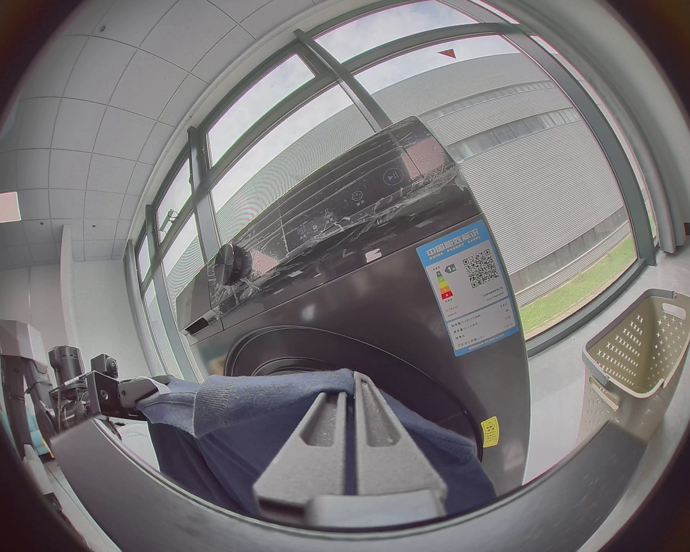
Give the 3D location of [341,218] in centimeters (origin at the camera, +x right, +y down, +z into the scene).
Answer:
(-0.4, -5.3, 17.0)

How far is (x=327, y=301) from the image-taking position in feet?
0.631

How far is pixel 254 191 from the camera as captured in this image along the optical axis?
120.1 centimetres

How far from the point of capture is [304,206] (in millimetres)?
191

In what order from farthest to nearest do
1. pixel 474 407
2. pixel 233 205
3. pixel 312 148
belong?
pixel 233 205 → pixel 312 148 → pixel 474 407

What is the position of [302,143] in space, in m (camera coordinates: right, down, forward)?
(-0.282, -0.851, 1.039)

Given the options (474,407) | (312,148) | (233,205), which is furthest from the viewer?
(233,205)

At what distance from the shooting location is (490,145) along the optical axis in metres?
0.688

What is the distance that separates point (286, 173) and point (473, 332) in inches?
50.79

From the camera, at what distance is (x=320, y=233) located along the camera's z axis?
17.9cm

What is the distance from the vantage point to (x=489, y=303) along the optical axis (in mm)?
138

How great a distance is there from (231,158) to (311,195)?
163.8 cm

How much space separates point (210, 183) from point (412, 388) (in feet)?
6.478

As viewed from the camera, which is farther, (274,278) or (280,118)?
(280,118)

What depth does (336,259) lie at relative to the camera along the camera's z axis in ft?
0.597

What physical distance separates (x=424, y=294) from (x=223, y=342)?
31.9cm

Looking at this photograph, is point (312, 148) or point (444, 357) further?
point (312, 148)

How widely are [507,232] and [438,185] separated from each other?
0.928 metres

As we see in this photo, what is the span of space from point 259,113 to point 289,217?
1.702m

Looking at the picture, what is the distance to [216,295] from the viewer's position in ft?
0.838

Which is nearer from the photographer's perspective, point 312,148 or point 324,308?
point 324,308

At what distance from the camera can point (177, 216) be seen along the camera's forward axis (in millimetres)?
1545

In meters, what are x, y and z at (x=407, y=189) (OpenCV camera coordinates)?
(0.052, -0.073, 0.146)
